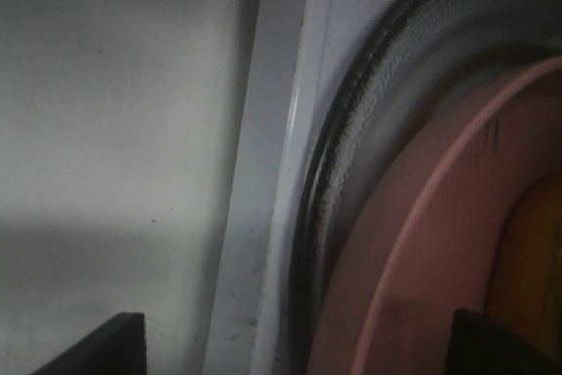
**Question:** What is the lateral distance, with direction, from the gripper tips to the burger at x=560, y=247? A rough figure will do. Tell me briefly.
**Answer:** Best guess: 4 inches to the right.

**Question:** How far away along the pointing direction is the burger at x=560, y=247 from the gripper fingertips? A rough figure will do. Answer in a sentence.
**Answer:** The burger at x=560, y=247 is 2 inches ahead.

